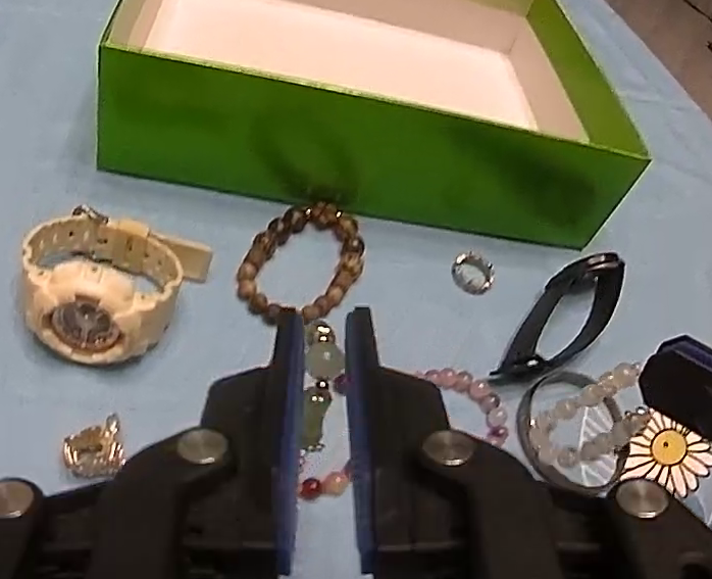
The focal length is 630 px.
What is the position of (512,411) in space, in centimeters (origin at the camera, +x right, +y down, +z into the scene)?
(7.1, 5.7, 27.7)

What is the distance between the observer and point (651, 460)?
11.09 inches

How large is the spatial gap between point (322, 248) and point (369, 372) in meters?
0.200

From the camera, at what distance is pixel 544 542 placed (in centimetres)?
6.9

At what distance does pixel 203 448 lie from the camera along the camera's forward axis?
0.084 metres

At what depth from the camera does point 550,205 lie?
322mm

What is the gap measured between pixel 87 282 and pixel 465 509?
0.168m

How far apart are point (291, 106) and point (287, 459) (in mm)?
202

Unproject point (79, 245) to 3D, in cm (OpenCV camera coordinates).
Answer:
(-11.8, -1.6, 25.0)

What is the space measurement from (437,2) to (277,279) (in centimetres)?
27.2

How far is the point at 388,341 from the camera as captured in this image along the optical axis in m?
0.281

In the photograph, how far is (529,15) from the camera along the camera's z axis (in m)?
0.435

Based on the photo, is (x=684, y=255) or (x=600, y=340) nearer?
(x=600, y=340)

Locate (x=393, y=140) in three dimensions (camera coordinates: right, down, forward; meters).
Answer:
(0.017, -0.067, 0.279)

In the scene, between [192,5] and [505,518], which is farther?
[192,5]

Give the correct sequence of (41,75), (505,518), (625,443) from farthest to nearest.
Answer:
(41,75), (625,443), (505,518)

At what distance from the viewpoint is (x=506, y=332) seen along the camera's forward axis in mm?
304

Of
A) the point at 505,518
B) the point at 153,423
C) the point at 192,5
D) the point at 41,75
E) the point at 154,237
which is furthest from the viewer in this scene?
the point at 192,5

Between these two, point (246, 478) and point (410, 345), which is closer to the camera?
point (246, 478)

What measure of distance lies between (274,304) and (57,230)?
0.097 meters

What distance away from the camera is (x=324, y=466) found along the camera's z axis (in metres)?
0.237

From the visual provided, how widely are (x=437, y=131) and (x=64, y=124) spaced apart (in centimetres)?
19.1

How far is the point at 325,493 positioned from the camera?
0.231 m
